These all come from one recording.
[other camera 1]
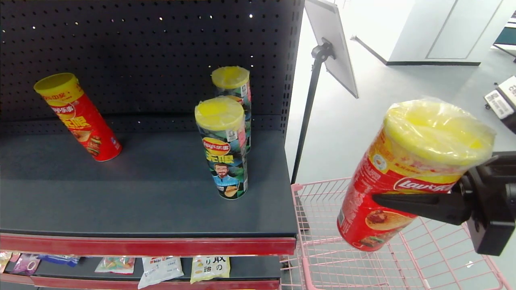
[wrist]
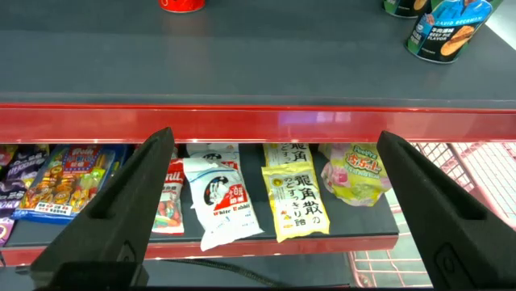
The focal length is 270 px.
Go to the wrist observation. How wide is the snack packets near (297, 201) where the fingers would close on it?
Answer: About 12.0 centimetres.
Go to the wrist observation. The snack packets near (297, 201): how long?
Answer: About 17.8 centimetres.
